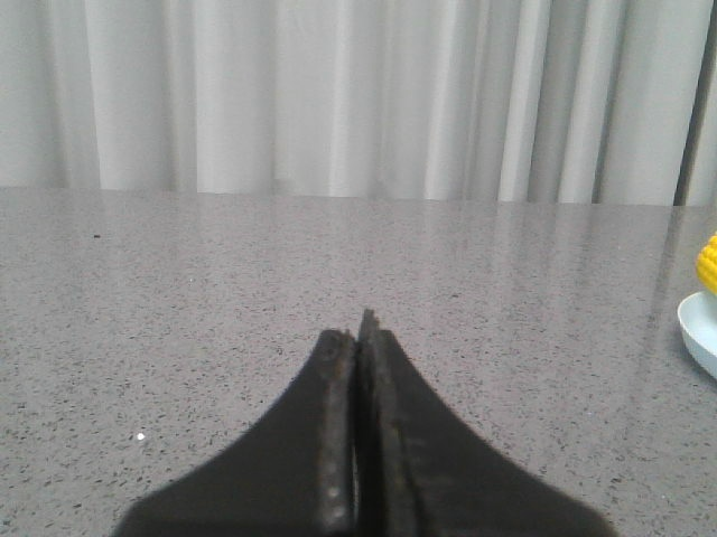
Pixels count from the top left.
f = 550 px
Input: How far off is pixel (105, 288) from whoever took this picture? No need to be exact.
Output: I'd say 42 centimeters.
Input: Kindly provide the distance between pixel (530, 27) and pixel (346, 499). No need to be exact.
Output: ~73 centimeters
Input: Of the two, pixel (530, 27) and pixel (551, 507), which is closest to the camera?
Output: Pixel (551, 507) is closer to the camera.
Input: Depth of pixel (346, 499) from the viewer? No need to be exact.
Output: It's 6 centimeters away.
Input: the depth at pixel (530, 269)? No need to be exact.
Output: Close to 50 centimeters.
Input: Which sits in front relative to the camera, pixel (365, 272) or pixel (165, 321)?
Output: Pixel (165, 321).
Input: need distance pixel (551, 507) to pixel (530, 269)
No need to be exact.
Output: ~46 centimeters
